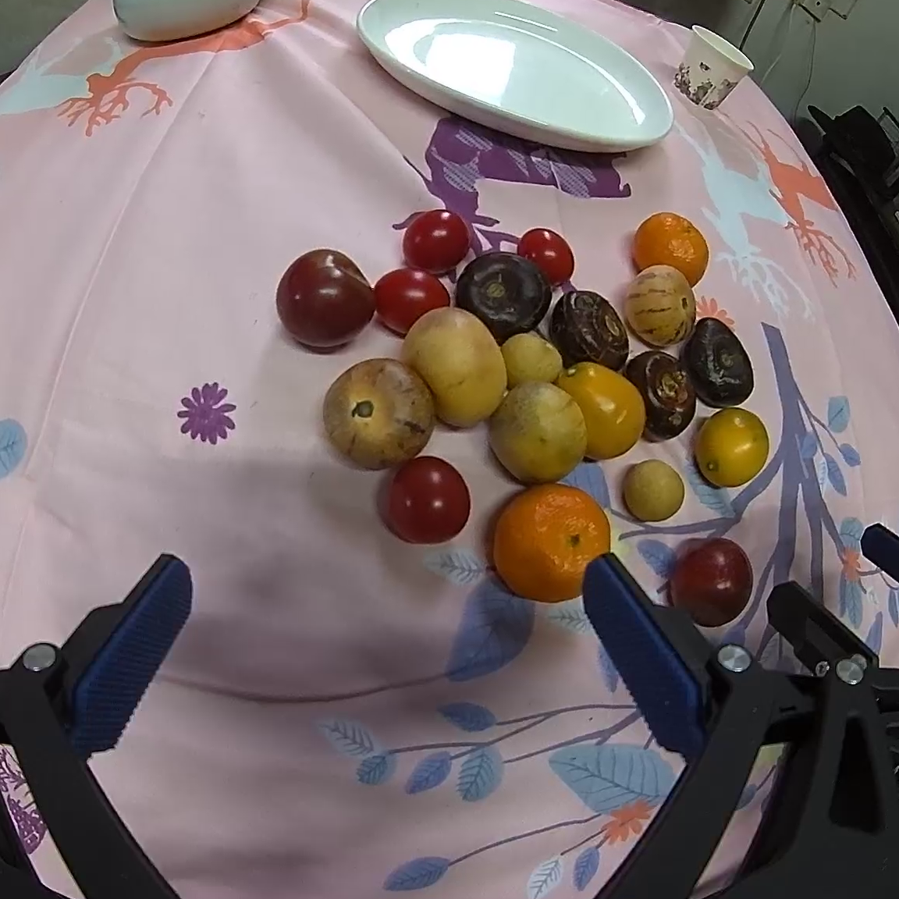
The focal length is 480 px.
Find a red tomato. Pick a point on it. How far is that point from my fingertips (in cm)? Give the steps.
Where the fingertips would meet: pixel (384, 546), depth: about 13.1 cm
Red tomato: pixel (426, 500), depth: about 16.6 cm
Forward = object depth - fingertip depth = 16.6 - 13.1 = 3.5 cm
Right of the fingertips: about 1.5 cm
Down from the fingertips: about -0.7 cm
Straight-line distance = sqrt(forward^2 + right^2 + down^2) = sqrt(3.5^2 + 1.5^2 + (-0.7)^2) = 3.9 cm
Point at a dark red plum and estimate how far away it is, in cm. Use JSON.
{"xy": [710, 580], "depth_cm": 15.9}
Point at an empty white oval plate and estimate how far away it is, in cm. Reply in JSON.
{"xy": [513, 69], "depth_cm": 30.1}
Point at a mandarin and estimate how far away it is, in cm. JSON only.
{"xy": [550, 541], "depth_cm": 15.5}
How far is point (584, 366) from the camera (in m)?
0.186
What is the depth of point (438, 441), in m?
0.198
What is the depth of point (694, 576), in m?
0.165
